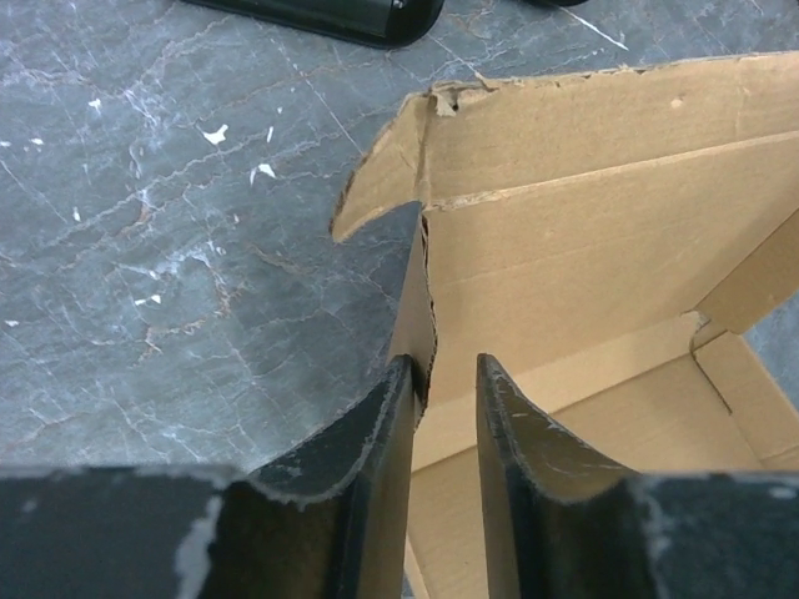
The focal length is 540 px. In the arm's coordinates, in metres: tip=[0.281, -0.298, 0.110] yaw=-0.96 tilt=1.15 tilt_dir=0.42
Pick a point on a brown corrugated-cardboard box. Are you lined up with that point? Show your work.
Brown corrugated-cardboard box: pixel (643, 196)
Going straight down, the gripper lands at: (361, 391)
Gap right in the picture ~ 0.059 m
Gap up in the picture ~ 0.053 m
Picture right, in the arm's axes = (cos(yaw), sin(yaw)) = (cos(-0.96), sin(-0.96)) = (0.574, -0.819)
Picture up, in the arm's axes = (-sin(yaw), cos(yaw)) = (0.819, 0.574)
Move = gap right * picture right + gap up * picture up = 0.059 * (0.574, -0.819) + 0.053 * (0.819, 0.574) = (0.077, -0.018) m
Goal = tip + move = (0.281, -0.298) + (0.077, -0.018) = (0.358, -0.316) m
Length of the move = sqrt(0.077**2 + (-0.018)**2) = 0.079 m
Lined up (within 0.02 m)? 0.079 >= 0.02, so no
